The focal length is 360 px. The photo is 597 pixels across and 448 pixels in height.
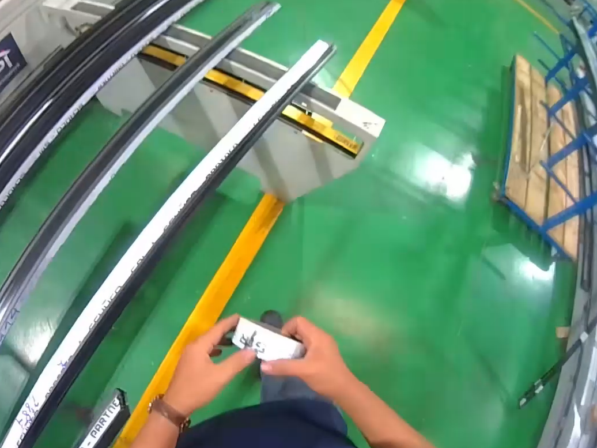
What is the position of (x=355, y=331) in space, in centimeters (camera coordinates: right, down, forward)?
(25.2, 45.3, 145.8)

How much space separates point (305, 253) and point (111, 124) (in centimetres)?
120.3

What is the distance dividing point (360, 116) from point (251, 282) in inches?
35.23

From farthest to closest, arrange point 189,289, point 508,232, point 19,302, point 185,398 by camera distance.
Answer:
point 508,232 > point 189,289 > point 19,302 > point 185,398

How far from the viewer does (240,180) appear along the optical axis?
1682 millimetres

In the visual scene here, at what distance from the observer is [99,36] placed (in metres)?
0.927

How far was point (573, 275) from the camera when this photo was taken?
1990mm

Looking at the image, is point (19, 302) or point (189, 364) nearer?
point (189, 364)

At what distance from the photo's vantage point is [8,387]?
3.885 ft

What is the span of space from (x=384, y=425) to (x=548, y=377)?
2243 mm

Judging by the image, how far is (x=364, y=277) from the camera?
1486 mm

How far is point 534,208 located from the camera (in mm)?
2076

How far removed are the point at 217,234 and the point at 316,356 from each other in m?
1.202

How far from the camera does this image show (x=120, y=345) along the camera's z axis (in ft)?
4.372

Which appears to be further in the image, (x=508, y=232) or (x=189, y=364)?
(x=508, y=232)

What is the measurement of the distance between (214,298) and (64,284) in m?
0.852

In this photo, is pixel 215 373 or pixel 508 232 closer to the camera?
pixel 215 373

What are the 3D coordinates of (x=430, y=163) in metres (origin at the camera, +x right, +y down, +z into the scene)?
(0.856, -0.400, 2.167)

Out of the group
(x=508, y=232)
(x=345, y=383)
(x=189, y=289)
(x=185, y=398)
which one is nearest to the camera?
(x=185, y=398)

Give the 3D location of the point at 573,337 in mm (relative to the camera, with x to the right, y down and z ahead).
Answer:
(1997, 712, 1866)

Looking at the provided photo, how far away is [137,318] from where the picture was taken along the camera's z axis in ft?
4.756

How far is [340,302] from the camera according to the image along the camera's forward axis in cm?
150.2

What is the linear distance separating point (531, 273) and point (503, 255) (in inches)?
11.94
